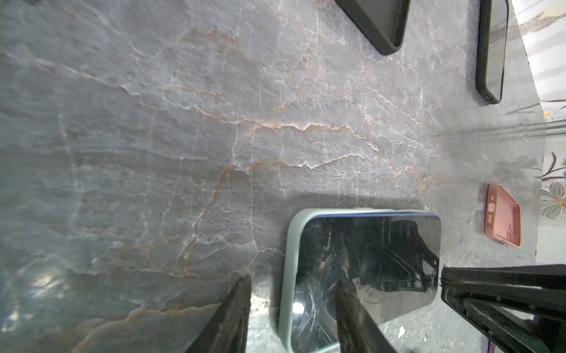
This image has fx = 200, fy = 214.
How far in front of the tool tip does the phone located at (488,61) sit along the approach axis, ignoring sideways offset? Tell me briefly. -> Around 9.2 inches forward.
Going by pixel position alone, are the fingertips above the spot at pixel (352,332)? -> Yes.
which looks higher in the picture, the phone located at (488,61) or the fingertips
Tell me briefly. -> In the picture, the phone located at (488,61) appears higher than the fingertips.
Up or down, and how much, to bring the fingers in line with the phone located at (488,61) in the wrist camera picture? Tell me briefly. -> Go 3.8 inches up.
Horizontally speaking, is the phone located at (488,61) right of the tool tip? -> Yes
